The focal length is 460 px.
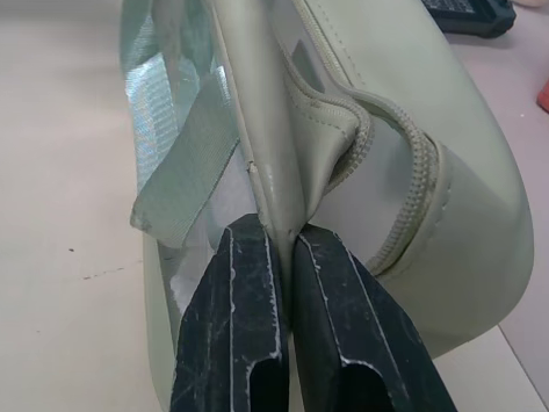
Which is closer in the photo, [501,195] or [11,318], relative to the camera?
[501,195]

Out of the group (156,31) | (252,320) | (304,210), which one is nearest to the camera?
(252,320)

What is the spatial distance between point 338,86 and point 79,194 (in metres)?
0.19

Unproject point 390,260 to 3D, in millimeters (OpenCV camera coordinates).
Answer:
(24, 11, 98)

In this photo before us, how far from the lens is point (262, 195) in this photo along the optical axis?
89 mm

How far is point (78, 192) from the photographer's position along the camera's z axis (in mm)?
247

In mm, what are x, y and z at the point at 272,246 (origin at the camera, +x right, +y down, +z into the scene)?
(0, 7, 80)

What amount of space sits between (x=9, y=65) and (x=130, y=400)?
22.0cm

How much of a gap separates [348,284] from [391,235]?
2.6 centimetres

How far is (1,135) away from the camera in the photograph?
0.825 feet

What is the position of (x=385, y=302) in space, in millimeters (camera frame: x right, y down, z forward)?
(17, 14, 71)

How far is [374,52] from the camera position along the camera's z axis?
125 mm

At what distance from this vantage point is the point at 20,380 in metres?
0.19

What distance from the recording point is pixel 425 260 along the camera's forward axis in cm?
10.1

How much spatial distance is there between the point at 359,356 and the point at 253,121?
5.1 centimetres

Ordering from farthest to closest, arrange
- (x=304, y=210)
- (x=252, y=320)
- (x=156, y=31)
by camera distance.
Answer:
1. (x=156, y=31)
2. (x=304, y=210)
3. (x=252, y=320)

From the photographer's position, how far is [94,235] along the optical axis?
237 millimetres

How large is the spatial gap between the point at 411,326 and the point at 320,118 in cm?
4.8

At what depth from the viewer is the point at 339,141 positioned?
0.09 metres

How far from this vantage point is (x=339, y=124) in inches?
3.78

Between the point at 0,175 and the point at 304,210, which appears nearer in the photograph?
the point at 304,210

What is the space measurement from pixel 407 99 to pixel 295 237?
5.2 cm
